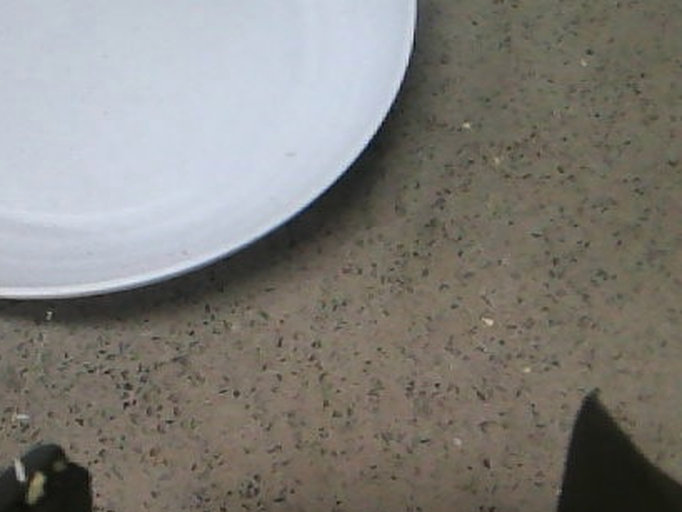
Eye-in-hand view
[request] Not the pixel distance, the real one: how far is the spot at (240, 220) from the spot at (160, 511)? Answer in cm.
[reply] 8.6 centimetres
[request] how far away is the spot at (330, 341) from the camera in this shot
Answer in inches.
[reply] 9.8 inches
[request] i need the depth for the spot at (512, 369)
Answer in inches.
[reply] 9.9 inches
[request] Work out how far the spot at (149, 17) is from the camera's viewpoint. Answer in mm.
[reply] 298 millimetres
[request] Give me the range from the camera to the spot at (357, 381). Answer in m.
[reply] 0.245 metres
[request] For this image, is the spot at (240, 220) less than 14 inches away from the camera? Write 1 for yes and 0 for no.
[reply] 1
